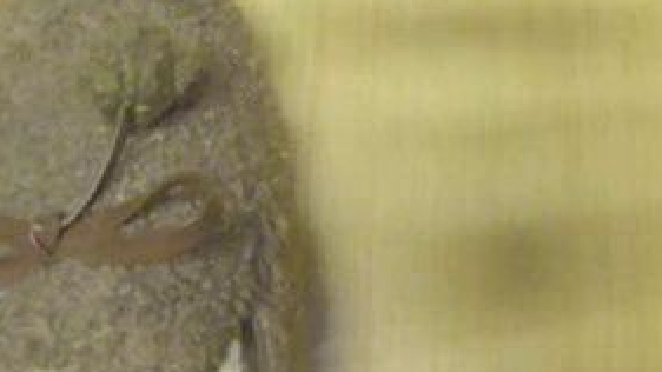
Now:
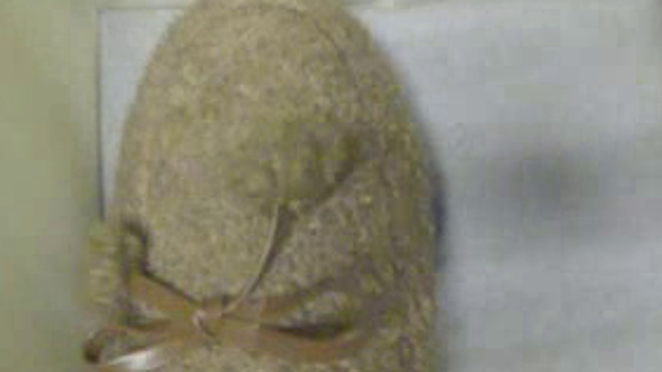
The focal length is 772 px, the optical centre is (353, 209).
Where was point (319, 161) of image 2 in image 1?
moved
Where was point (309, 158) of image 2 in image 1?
moved
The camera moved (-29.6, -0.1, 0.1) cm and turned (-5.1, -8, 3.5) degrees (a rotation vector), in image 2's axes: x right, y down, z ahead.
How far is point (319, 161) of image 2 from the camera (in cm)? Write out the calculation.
Match in image 1: it moved, so can't triangulate
Depth ≈ 16.7 cm
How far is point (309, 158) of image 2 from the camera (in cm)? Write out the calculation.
Match in image 1: it moved, so can't triangulate
Depth ≈ 16.7 cm
